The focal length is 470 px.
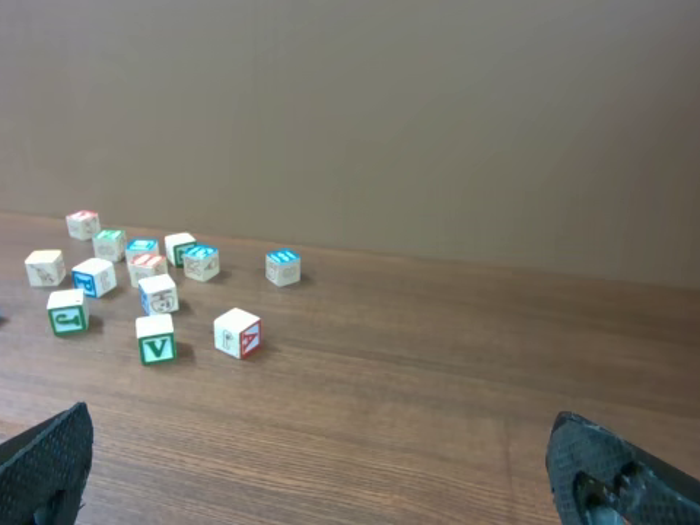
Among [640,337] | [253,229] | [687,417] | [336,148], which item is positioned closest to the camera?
[687,417]

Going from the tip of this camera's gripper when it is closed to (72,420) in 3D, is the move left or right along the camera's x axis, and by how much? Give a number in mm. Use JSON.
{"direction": "left", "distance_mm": 46}

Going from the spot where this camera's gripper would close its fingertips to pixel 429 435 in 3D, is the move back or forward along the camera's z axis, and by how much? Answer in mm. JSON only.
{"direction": "forward", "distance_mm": 248}

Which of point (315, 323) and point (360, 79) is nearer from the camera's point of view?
point (315, 323)

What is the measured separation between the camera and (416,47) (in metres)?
0.515

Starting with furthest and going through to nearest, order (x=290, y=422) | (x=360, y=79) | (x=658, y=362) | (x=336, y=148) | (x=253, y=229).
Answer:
(x=253, y=229), (x=336, y=148), (x=360, y=79), (x=658, y=362), (x=290, y=422)

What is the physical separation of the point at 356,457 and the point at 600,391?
22.0 centimetres

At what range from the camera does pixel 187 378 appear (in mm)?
376

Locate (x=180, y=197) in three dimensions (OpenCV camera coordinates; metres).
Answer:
(-0.232, -0.088, 0.632)

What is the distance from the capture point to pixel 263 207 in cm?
62.0

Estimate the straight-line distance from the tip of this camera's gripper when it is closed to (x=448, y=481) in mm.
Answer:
248

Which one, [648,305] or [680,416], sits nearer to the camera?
[680,416]

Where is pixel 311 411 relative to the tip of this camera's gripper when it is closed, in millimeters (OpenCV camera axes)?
(-23, 78, 259)

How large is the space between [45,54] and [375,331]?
1.764ft

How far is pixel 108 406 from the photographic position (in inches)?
13.41

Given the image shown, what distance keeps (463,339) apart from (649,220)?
28.5 cm

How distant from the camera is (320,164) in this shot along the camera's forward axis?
1.918 feet

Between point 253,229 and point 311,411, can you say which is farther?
point 253,229

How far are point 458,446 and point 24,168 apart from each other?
67.8cm

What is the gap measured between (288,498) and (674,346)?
40.0cm

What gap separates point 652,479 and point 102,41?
0.668 meters

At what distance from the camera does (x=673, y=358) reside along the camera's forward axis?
0.455 meters

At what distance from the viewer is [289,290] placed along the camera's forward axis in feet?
1.696

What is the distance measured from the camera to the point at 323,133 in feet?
1.863

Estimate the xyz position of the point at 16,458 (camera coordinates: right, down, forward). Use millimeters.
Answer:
(-51, 30, 69)

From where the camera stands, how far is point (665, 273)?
1.918ft

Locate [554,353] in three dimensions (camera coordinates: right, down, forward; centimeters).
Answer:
(18.7, 8.4, 44.6)
